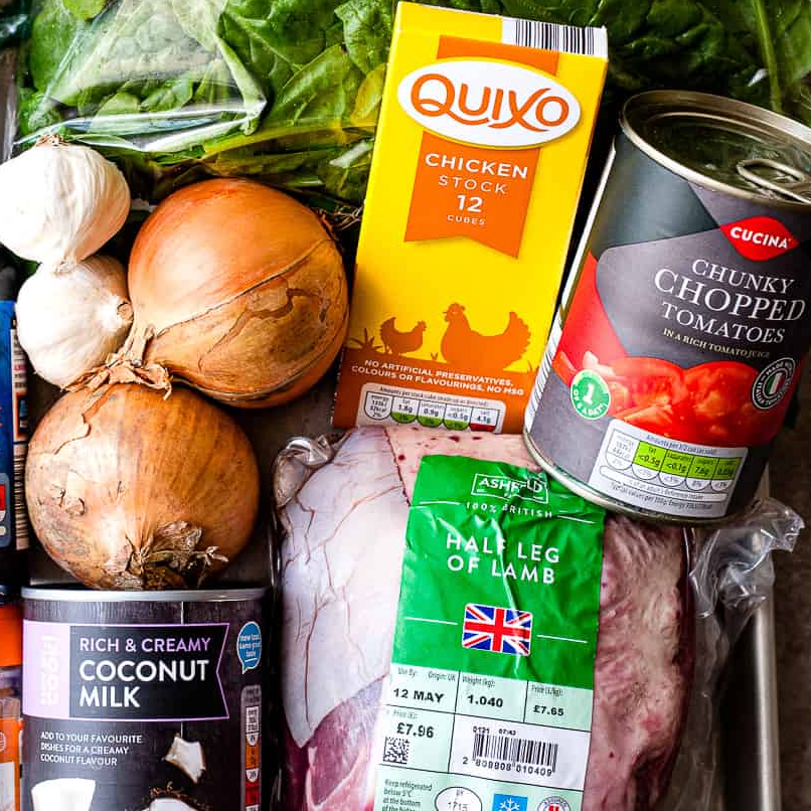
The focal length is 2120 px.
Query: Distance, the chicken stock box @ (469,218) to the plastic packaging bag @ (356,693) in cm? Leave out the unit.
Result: 13.6
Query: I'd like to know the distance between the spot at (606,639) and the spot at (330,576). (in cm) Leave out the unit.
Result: 7.8
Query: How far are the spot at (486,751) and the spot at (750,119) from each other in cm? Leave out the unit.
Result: 18.7
